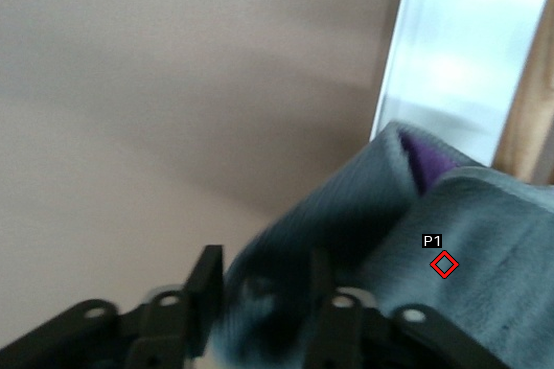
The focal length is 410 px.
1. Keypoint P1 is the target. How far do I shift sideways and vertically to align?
Right by 67 millimetres / up by 15 millimetres
